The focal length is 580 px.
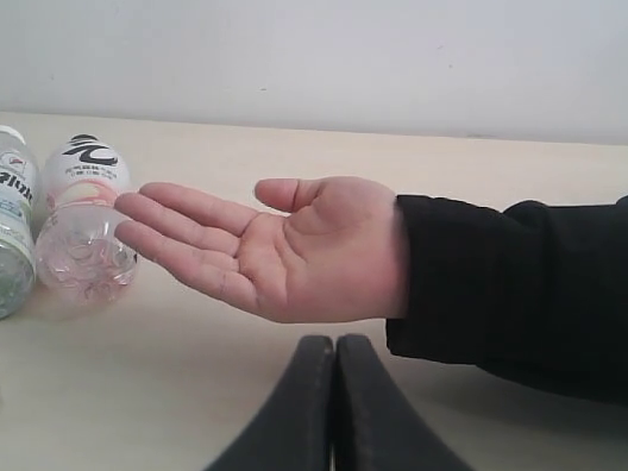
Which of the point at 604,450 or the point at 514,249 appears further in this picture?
the point at 604,450

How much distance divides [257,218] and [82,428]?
159mm

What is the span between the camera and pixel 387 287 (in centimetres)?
26.9

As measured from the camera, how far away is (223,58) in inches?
25.53

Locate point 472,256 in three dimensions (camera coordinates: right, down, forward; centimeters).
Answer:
(7.1, 0.9, 26.1)

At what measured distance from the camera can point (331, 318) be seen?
10.98 inches

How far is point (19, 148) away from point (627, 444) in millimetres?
491

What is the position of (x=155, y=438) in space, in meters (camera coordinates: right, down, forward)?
(-0.088, 0.113, 0.336)

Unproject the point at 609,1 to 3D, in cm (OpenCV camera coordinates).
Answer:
(29.6, -23.5, 57.7)

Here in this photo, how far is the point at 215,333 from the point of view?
401mm

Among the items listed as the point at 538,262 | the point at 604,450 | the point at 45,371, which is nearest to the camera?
the point at 538,262

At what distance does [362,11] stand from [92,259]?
379mm

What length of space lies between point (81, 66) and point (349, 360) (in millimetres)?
658

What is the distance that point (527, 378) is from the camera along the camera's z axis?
0.279 m

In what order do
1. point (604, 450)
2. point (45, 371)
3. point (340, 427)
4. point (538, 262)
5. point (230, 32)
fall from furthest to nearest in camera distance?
point (230, 32)
point (45, 371)
point (604, 450)
point (538, 262)
point (340, 427)

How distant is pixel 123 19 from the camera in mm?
630

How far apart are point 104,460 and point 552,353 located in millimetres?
237

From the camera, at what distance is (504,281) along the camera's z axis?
0.852 ft

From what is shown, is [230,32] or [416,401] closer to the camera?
[416,401]

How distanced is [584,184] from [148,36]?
0.481 metres

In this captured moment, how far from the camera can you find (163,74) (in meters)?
0.665

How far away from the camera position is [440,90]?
0.651m

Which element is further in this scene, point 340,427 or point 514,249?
point 514,249
